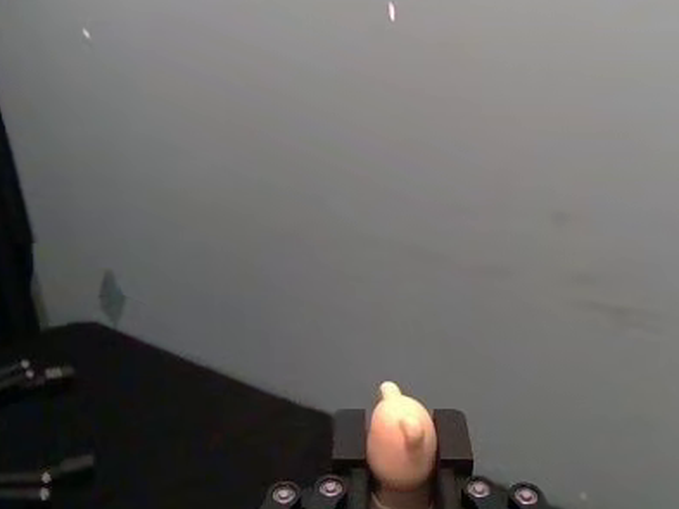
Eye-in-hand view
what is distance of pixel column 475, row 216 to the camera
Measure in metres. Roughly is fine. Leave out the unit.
0.48

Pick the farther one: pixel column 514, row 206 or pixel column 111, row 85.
pixel column 111, row 85

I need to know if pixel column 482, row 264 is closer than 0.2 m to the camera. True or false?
False

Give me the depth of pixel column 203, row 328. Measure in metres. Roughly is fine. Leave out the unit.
0.76

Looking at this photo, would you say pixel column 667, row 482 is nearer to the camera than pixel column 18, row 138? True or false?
True

